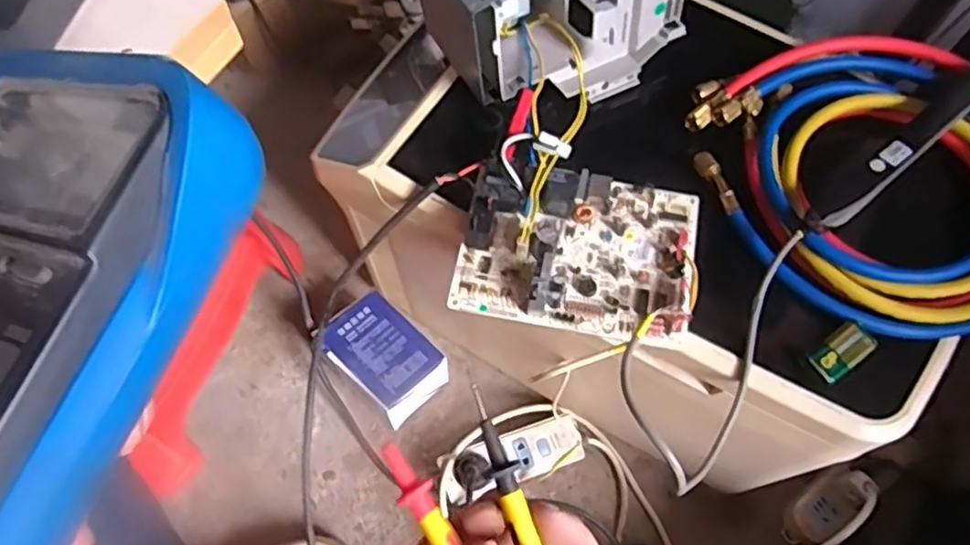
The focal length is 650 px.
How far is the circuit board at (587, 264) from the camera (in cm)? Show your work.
Edge pixels: (465, 234), (691, 278)
Actual size ≈ 16.4 cm
Size in pixels = sqrt((691 - 465)^2 + (278 - 234)^2) = 230 px
Depth = focal length * actual size / size in pixels = 650 * 16.4 / 230 = 46.3 cm
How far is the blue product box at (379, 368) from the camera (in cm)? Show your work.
Edge pixels: (342, 309), (427, 401)
Actual size ≈ 13.5 cm
Size in pixels = sqrt((427 - 342)^2 + (401 - 309)^2) = 125 px
Depth = focal length * actual size / size in pixels = 650 * 13.5 / 125 = 70.2 cm
